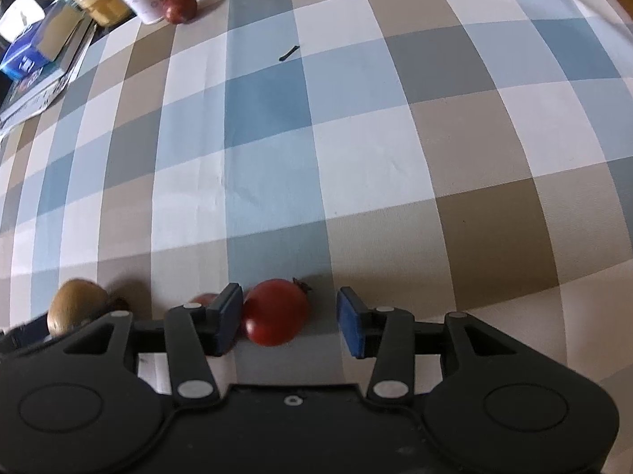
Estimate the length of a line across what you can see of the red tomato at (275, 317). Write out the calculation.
Real size ≈ 3.1 cm
Edge pixels: (275, 279), (275, 345)
Size in pixels = 345 − 279 = 66 px
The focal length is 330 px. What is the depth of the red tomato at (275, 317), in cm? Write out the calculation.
Distance from the camera = focal length × real size ÷ size in pixels = 330 × 3.1 ÷ 66 = 15.5 cm
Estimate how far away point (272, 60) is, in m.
0.24
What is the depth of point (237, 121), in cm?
23.6
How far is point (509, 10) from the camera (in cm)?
19.2
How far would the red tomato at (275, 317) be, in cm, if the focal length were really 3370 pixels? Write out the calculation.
Distance from the camera = focal length × real size ÷ size in pixels = 3370 × 3.1 ÷ 66 = 158.3 cm
